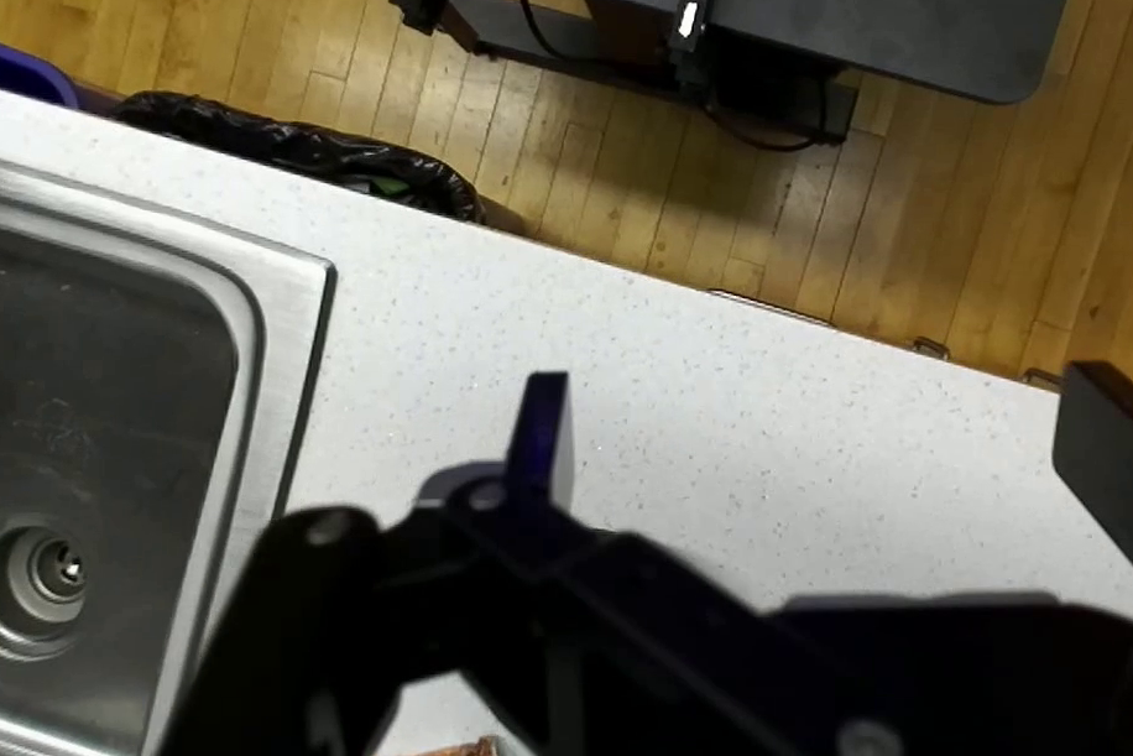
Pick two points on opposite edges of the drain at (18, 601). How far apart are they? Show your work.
Actual size ~ 10.0 cm
Opposite edges: (7, 654), (35, 525)
Apparent size = sqrt((35 - 7)**2 + (654 - 525)**2) = 132 px
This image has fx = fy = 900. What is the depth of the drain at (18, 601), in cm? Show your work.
Depth = focal length * actual size / apparent size = 900 * 10.0 / 132 = 68.2 cm
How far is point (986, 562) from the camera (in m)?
0.519
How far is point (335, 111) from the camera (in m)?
1.400
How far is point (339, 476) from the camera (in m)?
0.539
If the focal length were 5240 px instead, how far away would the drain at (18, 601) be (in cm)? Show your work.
Depth = focal length * actual size / apparent size = 5240 * 10.0 / 132 = 397.0 cm
